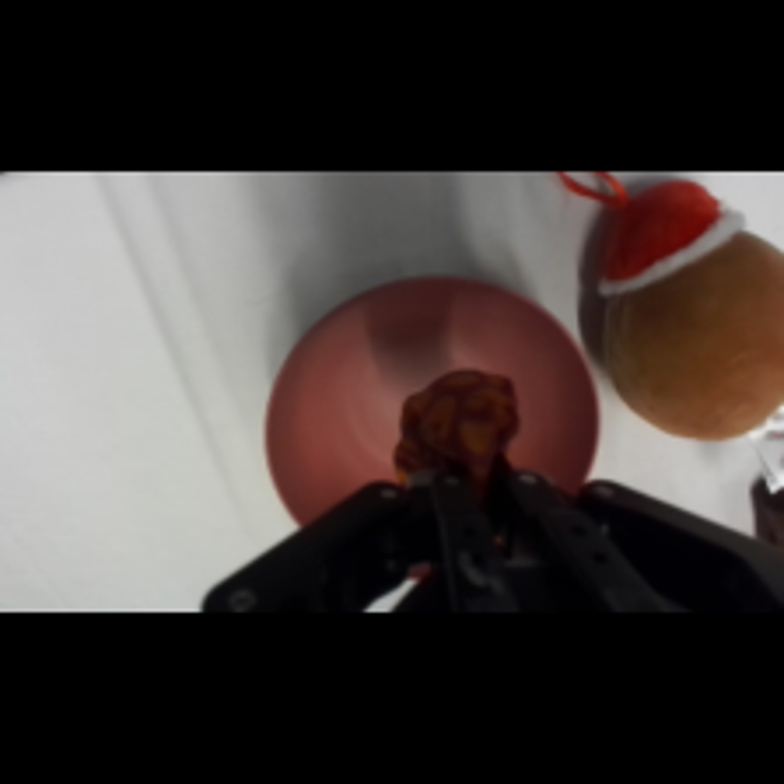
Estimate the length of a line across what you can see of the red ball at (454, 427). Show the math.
Actual span ≈ 4.0 cm
Edges: (402, 420), (513, 436)
Span in the image = √((513 − 402)² + (436 − 420)²) = 112 px
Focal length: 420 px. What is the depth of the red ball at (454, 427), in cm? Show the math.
Distance from the camera = focal length × actual span / span in the image = 420 × 4.0 / 112 = 15.0 cm
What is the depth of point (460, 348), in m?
0.264
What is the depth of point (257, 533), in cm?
31.1
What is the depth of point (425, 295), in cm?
21.9
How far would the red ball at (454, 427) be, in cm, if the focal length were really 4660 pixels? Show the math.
Distance from the camera = focal length × actual span / span in the image = 4660 × 4.0 / 112 = 166.4 cm
